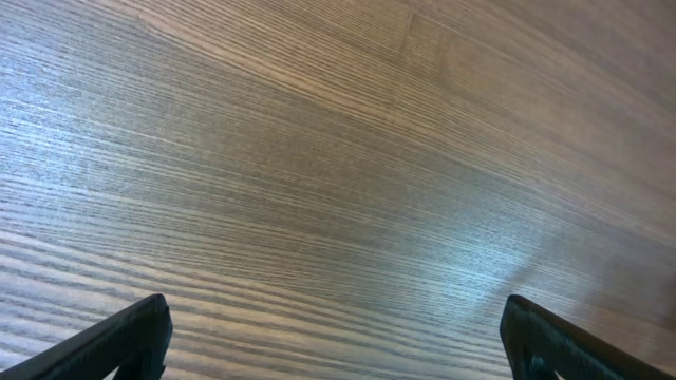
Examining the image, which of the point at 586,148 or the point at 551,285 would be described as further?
the point at 586,148

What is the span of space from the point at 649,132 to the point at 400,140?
30.9cm

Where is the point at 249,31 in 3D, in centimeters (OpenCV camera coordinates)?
(-5.5, -10.0, 21.2)

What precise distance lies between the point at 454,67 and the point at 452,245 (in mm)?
140

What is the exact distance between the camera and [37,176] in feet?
0.538

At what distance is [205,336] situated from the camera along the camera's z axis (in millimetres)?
183

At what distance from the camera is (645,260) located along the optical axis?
0.331 metres

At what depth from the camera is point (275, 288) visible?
199 millimetres

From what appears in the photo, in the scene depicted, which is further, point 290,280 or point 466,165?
point 466,165

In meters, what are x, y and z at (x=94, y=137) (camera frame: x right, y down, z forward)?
(-0.126, -0.027, 0.175)

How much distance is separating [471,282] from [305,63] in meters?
0.194

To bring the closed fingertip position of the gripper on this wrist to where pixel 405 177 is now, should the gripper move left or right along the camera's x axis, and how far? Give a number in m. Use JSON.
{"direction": "right", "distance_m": 0.048}

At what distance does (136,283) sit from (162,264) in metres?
0.015

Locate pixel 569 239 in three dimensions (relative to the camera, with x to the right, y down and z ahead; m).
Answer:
(0.201, 0.042, 0.295)

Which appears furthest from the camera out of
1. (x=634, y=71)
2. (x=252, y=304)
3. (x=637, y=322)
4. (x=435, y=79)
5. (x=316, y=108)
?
(x=634, y=71)

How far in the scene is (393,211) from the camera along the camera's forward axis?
234mm

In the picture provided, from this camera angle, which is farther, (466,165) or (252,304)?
(466,165)

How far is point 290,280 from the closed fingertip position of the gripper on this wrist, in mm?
113

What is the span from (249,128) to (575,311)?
0.989 feet

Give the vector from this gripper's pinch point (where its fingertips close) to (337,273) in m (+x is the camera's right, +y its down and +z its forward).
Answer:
(0.000, 0.018, 0.119)

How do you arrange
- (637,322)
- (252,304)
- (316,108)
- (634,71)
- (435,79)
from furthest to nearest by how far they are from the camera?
(634,71), (637,322), (435,79), (316,108), (252,304)

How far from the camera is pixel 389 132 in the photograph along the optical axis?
0.240 m

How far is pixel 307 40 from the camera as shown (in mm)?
226

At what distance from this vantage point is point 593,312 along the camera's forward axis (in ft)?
0.970

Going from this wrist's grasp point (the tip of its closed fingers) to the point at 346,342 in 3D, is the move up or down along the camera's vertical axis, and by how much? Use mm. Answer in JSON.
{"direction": "down", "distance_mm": 60}

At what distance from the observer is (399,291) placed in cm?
22.9

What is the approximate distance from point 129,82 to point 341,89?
0.125m
